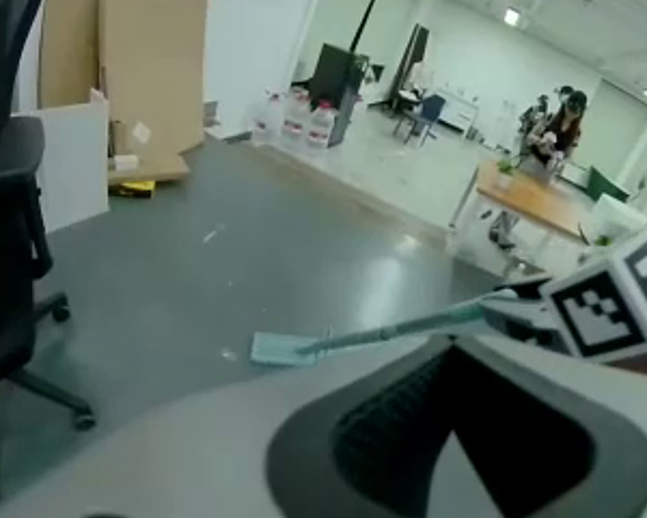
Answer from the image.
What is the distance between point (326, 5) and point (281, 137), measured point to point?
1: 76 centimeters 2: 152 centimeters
2
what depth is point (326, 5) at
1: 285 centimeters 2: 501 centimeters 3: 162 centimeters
1
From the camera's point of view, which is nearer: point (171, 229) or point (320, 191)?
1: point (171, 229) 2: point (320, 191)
1
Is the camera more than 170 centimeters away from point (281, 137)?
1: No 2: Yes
2
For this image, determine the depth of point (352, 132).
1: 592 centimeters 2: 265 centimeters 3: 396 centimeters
3
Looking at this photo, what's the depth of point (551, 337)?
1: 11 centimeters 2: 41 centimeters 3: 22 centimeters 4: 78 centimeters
3
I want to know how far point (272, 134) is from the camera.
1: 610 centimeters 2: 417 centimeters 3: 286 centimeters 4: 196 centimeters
3
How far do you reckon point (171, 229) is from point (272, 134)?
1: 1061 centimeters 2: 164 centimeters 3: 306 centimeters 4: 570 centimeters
2
